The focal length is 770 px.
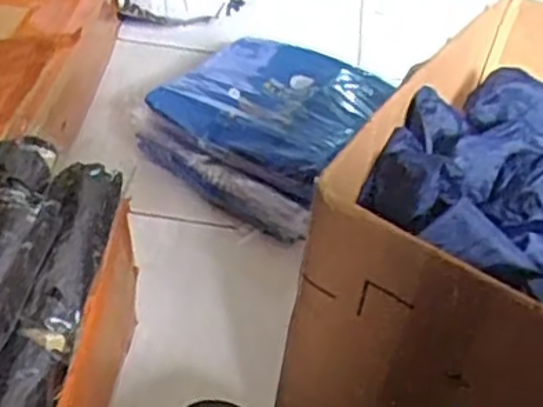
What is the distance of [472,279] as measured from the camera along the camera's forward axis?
0.44m

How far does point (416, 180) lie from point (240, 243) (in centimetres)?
40.2

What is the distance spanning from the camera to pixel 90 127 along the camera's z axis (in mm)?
1076

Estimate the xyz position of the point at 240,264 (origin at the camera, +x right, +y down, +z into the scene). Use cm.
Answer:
(-3.6, 7.1, 89.7)

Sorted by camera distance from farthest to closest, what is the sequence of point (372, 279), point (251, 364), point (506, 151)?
point (251, 364), point (506, 151), point (372, 279)

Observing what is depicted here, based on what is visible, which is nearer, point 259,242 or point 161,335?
point 161,335

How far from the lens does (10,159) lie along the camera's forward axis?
641 mm

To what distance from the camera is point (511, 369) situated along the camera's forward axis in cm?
46.8

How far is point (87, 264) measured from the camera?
571 mm

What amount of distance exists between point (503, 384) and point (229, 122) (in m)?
0.55

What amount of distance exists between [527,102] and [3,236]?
1.431ft

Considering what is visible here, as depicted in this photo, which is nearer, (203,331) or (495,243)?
(495,243)

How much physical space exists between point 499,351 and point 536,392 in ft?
0.12

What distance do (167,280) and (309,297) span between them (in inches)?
13.82

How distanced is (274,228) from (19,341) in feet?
1.44

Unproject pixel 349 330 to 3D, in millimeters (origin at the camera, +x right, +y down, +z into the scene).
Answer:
(52, 85, 519)

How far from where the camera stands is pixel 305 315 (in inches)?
21.32

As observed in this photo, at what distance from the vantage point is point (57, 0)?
101.4cm

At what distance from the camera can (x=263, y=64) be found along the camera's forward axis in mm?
1047

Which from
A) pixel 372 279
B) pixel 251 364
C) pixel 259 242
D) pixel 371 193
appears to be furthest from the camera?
pixel 259 242

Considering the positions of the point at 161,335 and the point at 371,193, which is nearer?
the point at 371,193

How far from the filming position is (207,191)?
0.94 metres

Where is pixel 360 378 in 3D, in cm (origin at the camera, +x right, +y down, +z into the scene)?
(6.1, 12.0, 53.0)
